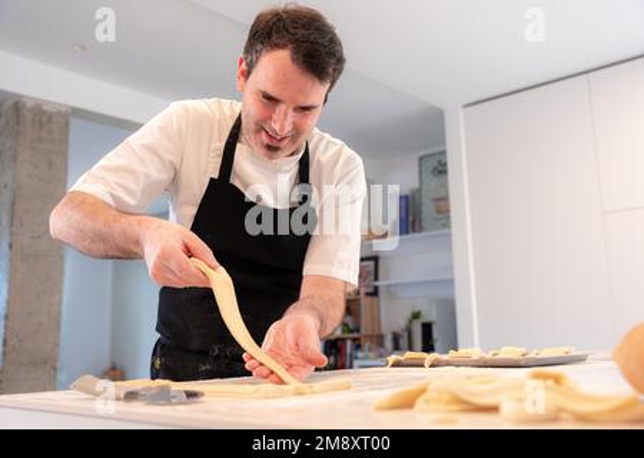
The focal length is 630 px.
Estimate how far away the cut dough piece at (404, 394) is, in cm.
61.7
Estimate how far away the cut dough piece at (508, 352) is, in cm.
136.1
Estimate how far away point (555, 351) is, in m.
1.38
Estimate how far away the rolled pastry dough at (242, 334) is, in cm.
97.3
